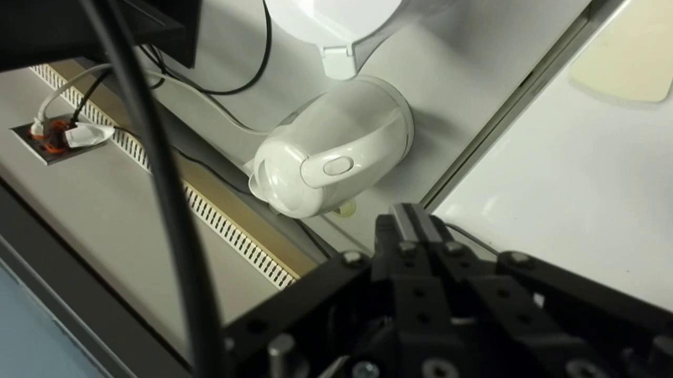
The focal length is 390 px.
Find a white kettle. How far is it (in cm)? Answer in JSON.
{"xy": [337, 145], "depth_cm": 49.1}
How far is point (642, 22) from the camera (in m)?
0.323
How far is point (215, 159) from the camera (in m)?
0.854
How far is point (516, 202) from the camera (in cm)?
44.4
